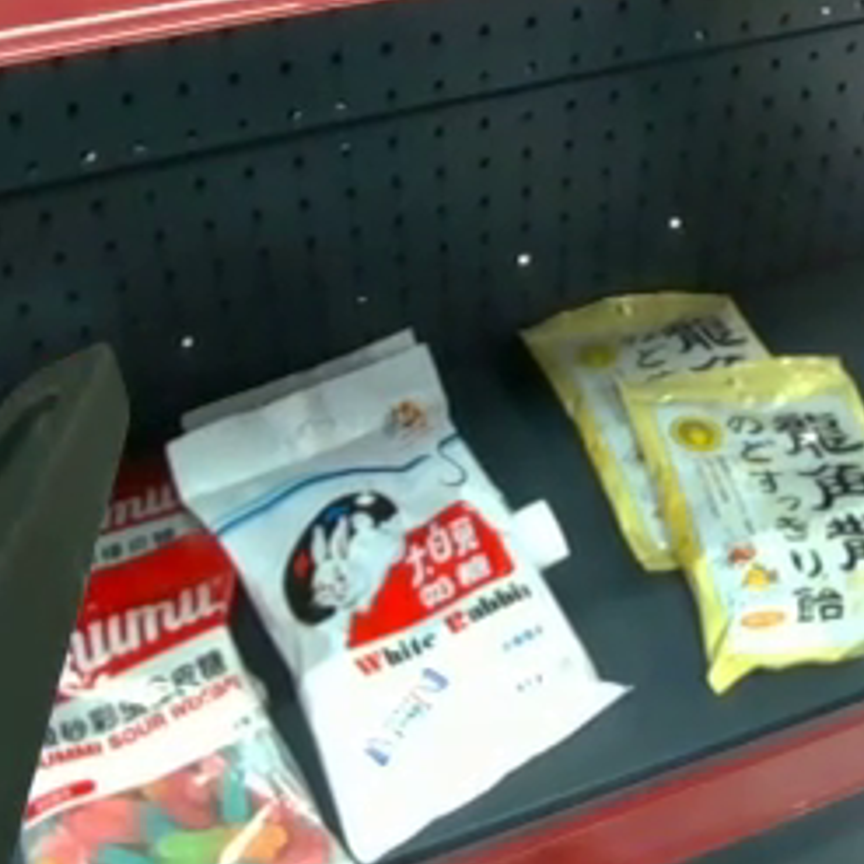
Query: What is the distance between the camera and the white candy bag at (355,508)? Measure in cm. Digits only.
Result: 54.1
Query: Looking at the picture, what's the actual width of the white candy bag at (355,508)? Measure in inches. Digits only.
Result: 4.7
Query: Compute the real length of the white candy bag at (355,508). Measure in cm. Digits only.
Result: 21.2
